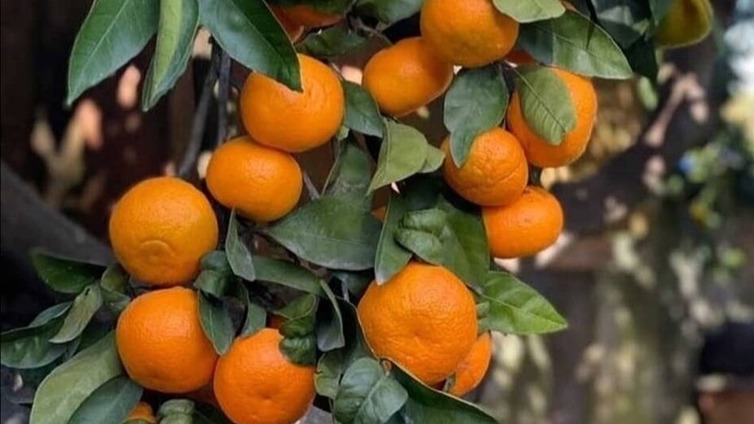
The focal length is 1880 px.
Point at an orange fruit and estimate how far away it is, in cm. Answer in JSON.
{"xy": [419, 321], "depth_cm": 102.9}
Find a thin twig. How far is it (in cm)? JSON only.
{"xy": [200, 116], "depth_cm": 131.6}
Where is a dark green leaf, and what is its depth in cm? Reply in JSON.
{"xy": [116, 18], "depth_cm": 97.5}
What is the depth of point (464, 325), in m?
1.051
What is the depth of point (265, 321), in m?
1.066
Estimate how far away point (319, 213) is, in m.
1.085
